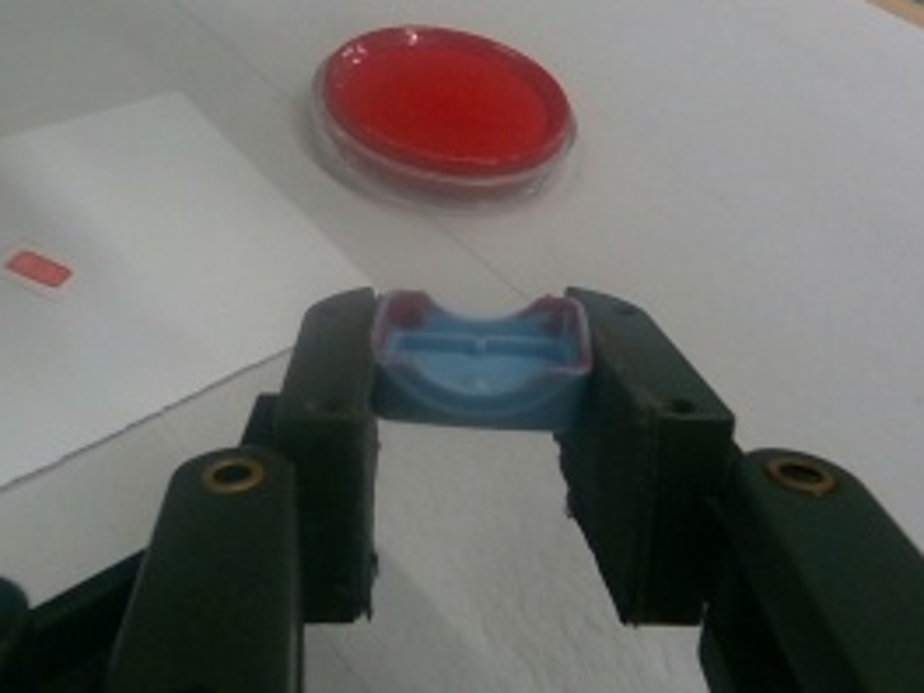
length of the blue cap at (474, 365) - 2.3 centimetres
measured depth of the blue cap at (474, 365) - 8.0 centimetres
